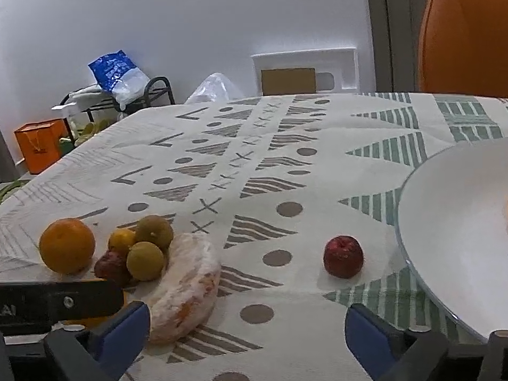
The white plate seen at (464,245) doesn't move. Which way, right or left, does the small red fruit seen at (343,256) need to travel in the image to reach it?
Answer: right
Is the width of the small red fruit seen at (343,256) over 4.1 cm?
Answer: nope
